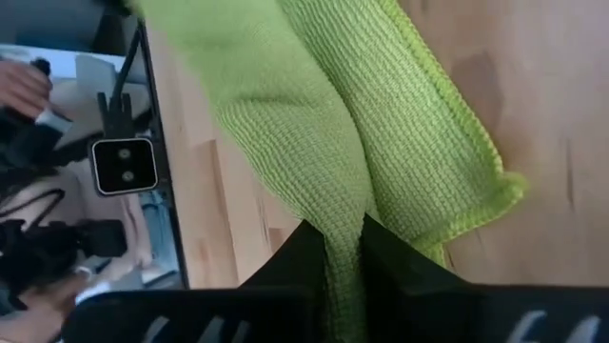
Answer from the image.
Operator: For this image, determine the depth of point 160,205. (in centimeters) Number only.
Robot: 29
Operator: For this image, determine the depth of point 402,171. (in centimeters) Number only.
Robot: 10
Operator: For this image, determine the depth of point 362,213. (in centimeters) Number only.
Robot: 10
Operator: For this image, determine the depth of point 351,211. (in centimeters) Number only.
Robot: 9
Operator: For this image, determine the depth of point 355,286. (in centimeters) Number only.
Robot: 9
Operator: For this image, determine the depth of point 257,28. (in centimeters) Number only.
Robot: 12
